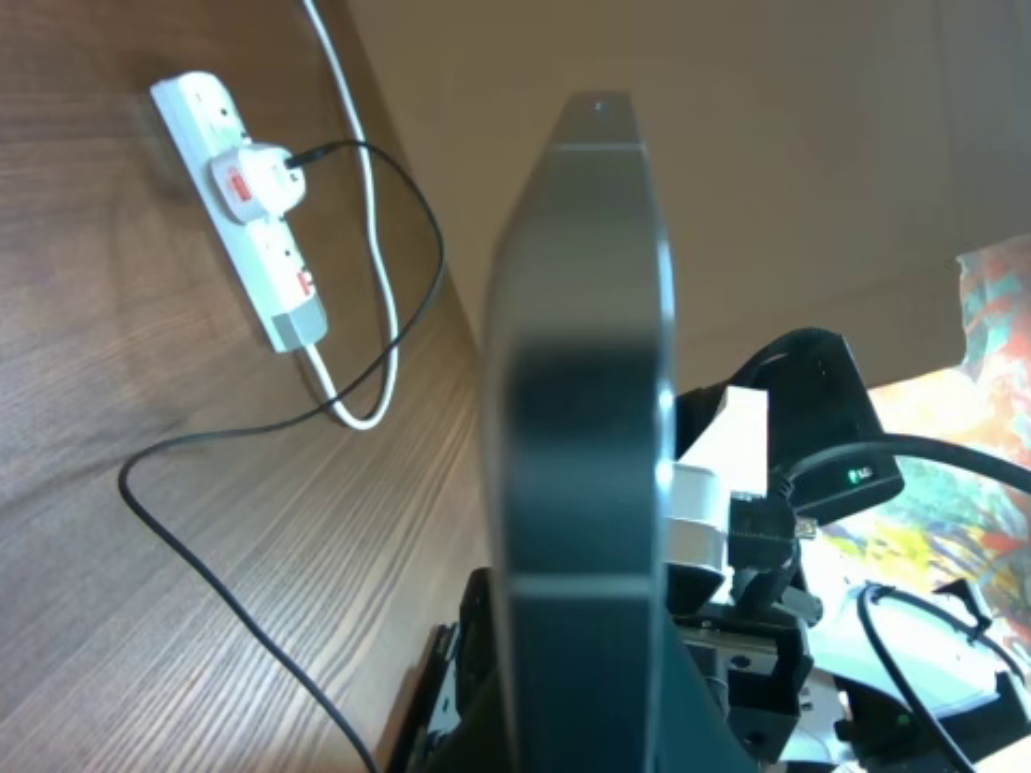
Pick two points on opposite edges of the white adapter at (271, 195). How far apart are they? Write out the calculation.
Actual span ≈ 7.0 cm
Opposite edges: (215, 223), (304, 180)
Apparent span = √((304 − 215)² + (223 − 180)²) = 99 px
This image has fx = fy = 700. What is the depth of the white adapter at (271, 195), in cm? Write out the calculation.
Depth = focal length × actual span ÷ apparent span = 700 × 7.0 ÷ 99 = 49.5 cm
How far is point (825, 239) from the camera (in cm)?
90.4
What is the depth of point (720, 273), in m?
0.924
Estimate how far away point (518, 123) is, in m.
0.854
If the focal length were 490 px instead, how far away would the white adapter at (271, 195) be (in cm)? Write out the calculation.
Depth = focal length × actual span ÷ apparent span = 490 × 7.0 ÷ 99 = 34.6 cm
